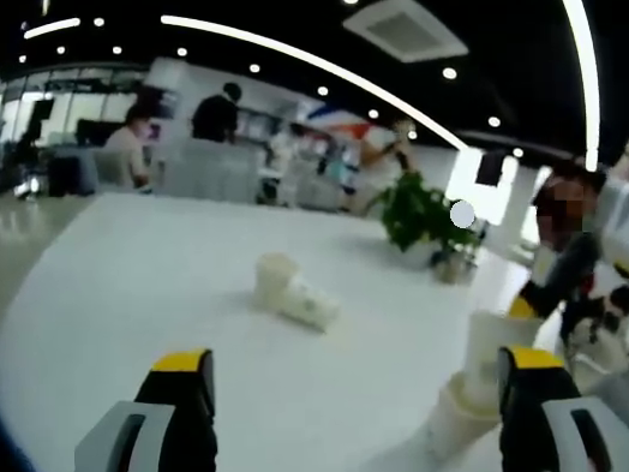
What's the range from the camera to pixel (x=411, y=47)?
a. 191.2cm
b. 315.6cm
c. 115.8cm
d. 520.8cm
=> a.
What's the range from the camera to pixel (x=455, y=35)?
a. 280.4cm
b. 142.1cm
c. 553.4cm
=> b.
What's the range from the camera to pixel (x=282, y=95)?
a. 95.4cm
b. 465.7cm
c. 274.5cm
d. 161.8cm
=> b.
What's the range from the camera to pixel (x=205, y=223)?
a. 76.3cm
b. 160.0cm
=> a.
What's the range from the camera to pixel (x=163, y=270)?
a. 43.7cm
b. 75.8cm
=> a.
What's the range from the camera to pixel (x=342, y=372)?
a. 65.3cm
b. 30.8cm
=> b.
